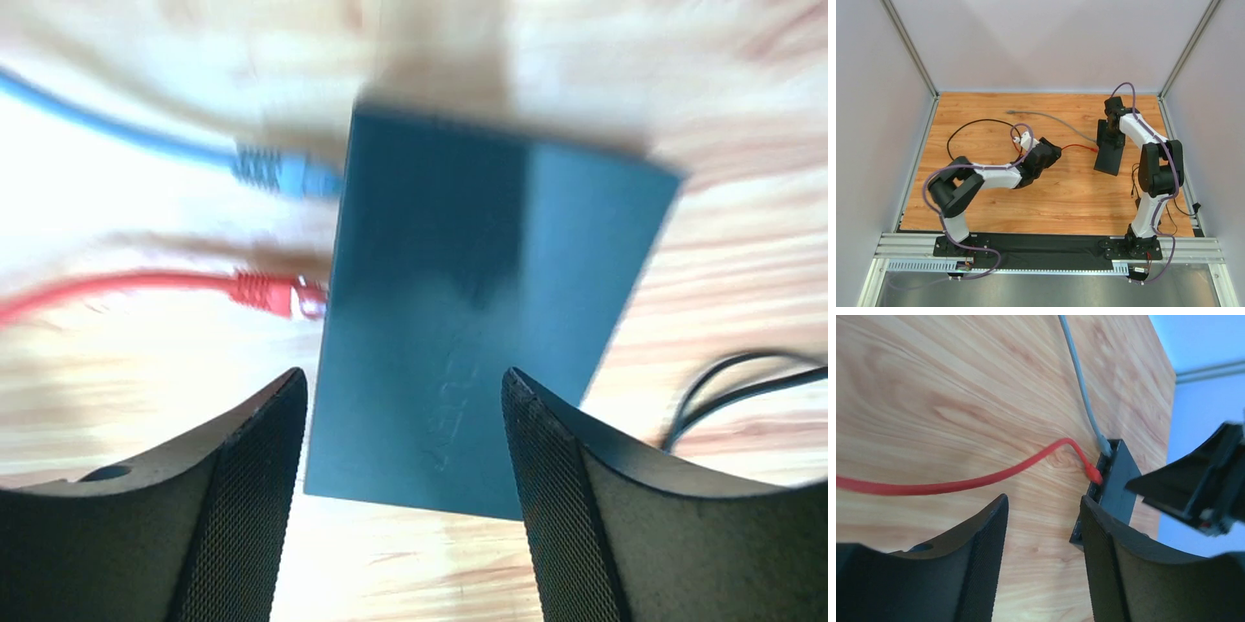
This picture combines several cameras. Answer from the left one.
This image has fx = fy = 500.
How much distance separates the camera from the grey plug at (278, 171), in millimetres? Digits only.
152

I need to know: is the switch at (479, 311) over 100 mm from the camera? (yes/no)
Yes

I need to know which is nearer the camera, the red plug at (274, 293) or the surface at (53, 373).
red plug at (274, 293)

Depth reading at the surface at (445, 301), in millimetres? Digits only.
167

